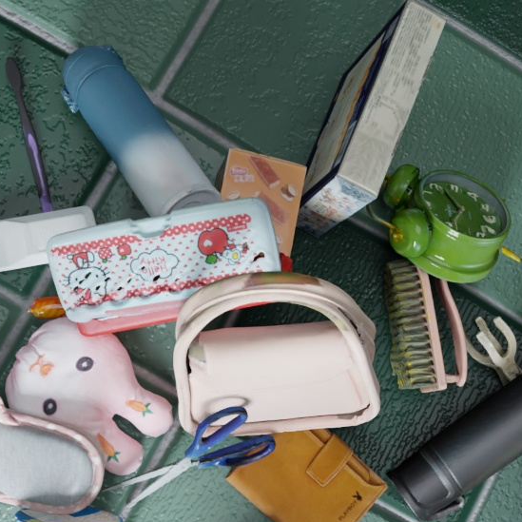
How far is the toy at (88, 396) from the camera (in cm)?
83.3
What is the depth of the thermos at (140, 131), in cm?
81.6
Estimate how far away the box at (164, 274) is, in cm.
77.7
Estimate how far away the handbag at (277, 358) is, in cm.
76.5
